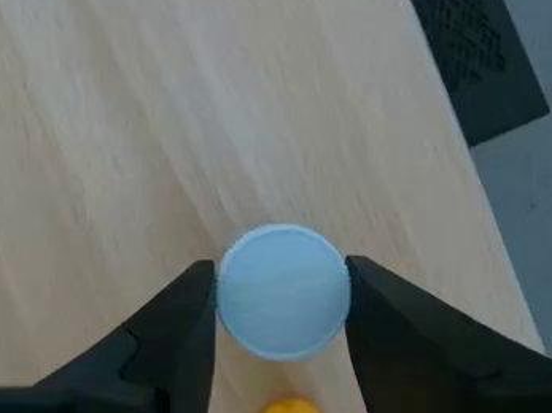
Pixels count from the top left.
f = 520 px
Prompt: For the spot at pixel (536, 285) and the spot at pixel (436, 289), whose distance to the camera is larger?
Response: spot at pixel (536, 285)

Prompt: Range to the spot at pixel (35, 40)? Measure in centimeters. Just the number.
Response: 14.8

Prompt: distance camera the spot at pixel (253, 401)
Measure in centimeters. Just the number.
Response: 15.9

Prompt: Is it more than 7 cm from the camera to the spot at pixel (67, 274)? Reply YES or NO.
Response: YES

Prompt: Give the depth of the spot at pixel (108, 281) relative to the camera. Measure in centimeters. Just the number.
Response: 15.2

